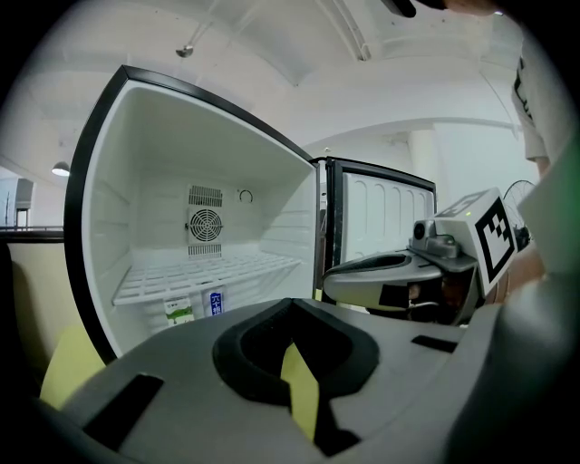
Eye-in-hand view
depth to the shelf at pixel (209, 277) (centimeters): 21.5
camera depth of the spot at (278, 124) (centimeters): 186.8
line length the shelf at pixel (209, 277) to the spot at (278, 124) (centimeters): 243.9
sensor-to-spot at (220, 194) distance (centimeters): 34.4
